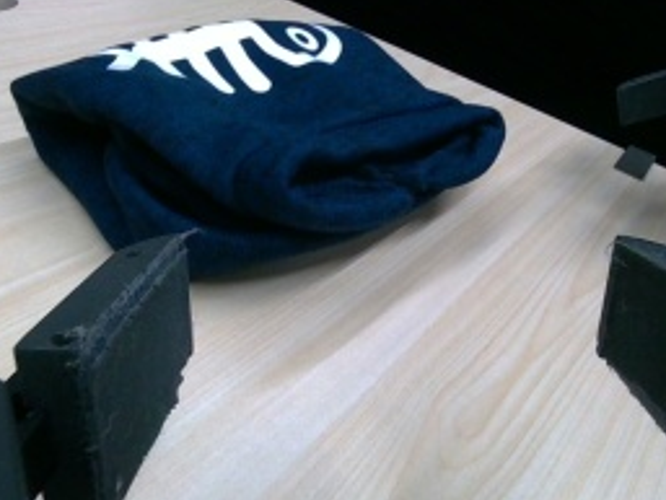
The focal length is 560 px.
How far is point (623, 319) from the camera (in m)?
0.09
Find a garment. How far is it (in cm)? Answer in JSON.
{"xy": [250, 136], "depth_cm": 21.9}
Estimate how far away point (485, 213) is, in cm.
31.1
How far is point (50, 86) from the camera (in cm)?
23.1
